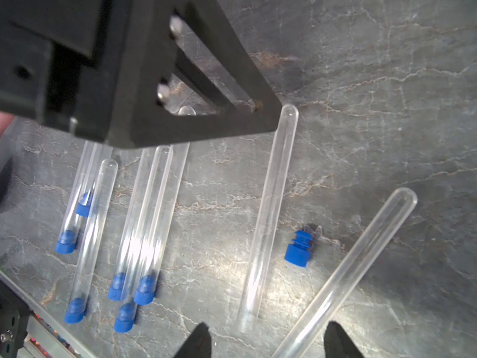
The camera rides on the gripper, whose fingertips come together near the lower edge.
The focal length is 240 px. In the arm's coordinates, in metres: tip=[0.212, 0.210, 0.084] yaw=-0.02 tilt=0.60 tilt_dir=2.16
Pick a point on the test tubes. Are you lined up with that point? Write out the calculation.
Test tubes: at (270, 217)
Where the gripper would land if lowered straight down: (306, 285)
Gap right in the picture ≈ -0.027 m
Gap up in the picture ≈ 0.043 m
Picture right, in the arm's axes = (cos(yaw), sin(yaw)) = (cos(-0.02), sin(-0.02)) = (1.000, -0.020)
Picture up, in the arm's axes = (-sin(yaw), cos(yaw)) = (0.020, 1.000)
Move = gap right · picture right + gap up · picture up = -0.027 · (1.000, -0.020) + 0.043 · (0.020, 1.000) = (-0.026, 0.044) m
Goal = tip + move = (0.212, 0.210) + (-0.026, 0.044) = (0.186, 0.254) m
Length of the move = √((-0.026)² + 0.044²) = 0.051 m
Lined up (within 0.02 m)? 0.051 ≥ 0.02, so no
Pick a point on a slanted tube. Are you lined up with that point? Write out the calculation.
Slanted tube: at (344, 287)
Where the gripper would land if lowered straight down: (306, 285)
Gap right in the picture ≈ 0.025 m
Gap up in the picture ≈ 0.002 m
Picture right, in the arm's axes = (cos(yaw), sin(yaw)) = (cos(-0.02), sin(-0.02)) = (1.000, -0.020)
Picture up, in the arm's axes = (-sin(yaw), cos(yaw)) = (0.020, 1.000)
Move = gap right · picture right + gap up · picture up = 0.025 · (1.000, -0.020) + 0.002 · (0.020, 1.000) = (0.025, 0.002) m
Goal = tip + move = (0.212, 0.210) + (0.025, 0.002) = (0.237, 0.212) m
Length of the move = √(0.025² + 0.002²) = 0.025 m
Lined up (within 0.02 m)? 0.025 ≥ 0.02, so no
